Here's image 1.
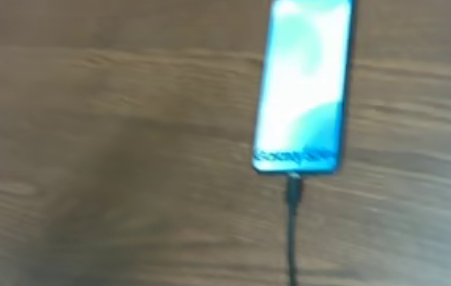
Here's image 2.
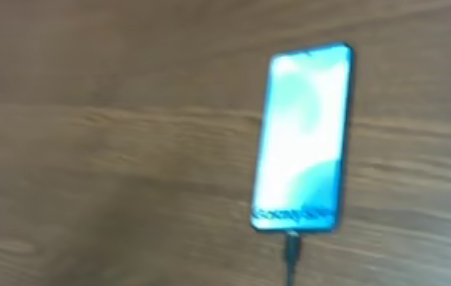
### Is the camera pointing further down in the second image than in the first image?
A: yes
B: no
B

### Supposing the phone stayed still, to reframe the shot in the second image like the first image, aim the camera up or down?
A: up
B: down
B

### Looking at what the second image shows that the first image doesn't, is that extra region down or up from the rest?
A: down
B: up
B

